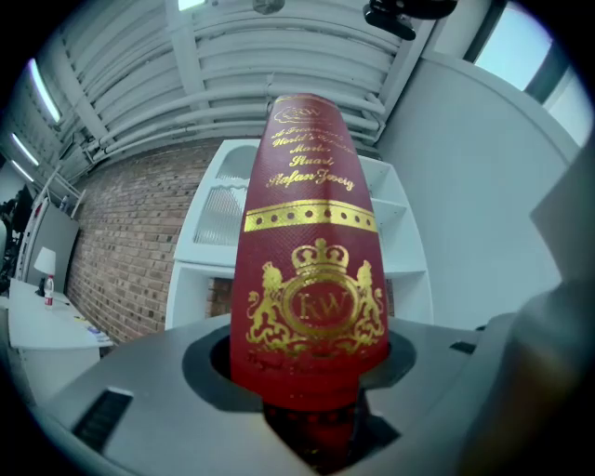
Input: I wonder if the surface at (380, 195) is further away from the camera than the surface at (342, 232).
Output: yes
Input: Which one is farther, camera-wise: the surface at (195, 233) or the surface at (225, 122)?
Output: the surface at (225, 122)
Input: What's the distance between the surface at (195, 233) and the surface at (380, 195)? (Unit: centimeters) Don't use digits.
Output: one hundred two centimetres
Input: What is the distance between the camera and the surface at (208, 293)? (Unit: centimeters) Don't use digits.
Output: sixty-three centimetres
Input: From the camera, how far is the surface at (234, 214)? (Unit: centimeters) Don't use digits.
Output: forty-eight centimetres
